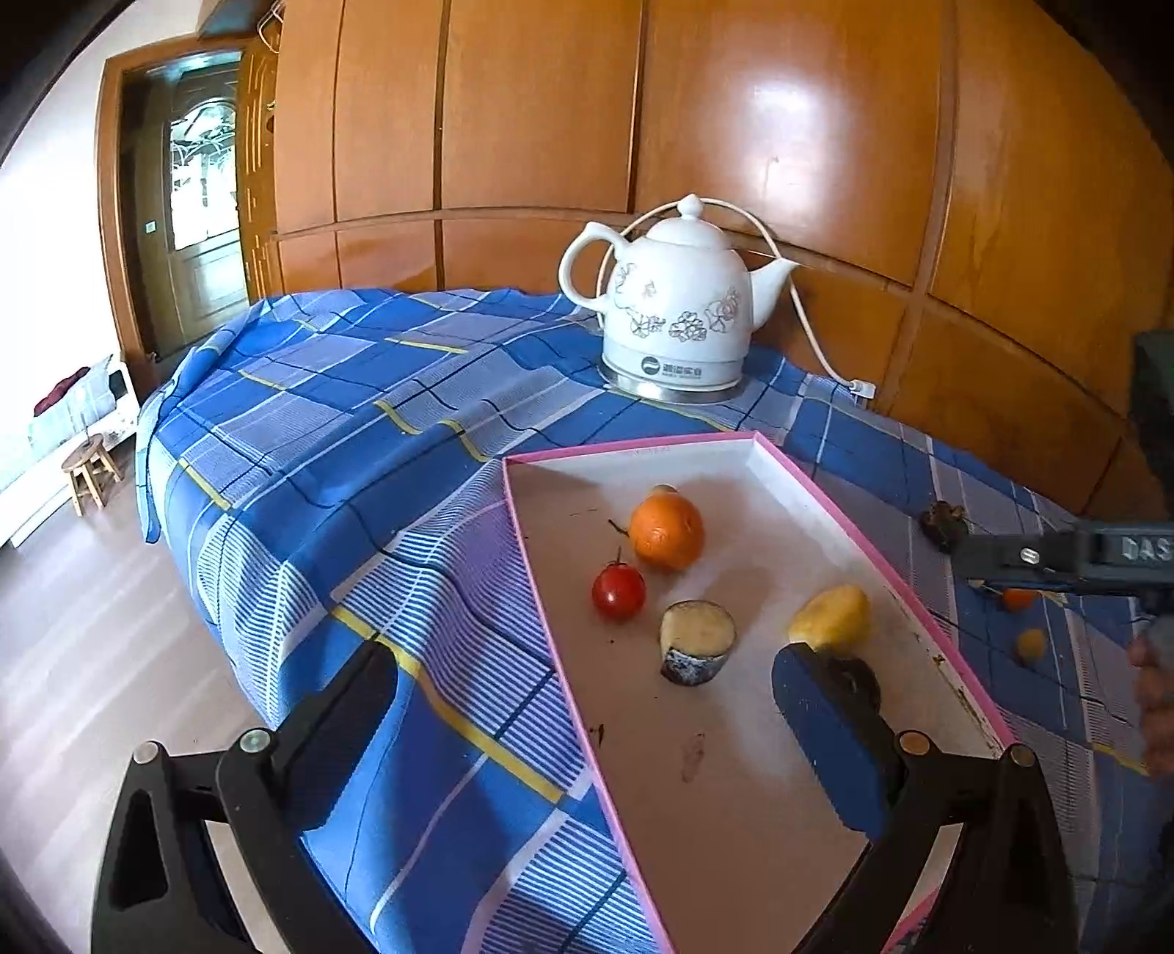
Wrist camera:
### With the small red tomato @ x=617, y=591 as the fixed target, is the white ceramic kettle moved down or up in the image?
down

### Against the small red tomato @ x=617, y=591, is the pink-rimmed white tray @ x=735, y=849 farther from or nearer to the camera? Reply farther or closer.
closer

### Is the small red tomato @ x=617, y=591 narrow enough relative to a 4 cm gripper opening?
yep

### quick one: in the image, would the white ceramic kettle go down or up to get to the pink-rimmed white tray @ x=735, y=849?
down

### Would carrying the small red tomato @ x=617, y=591 to the white ceramic kettle move it farther from the camera or closer to the camera?
farther

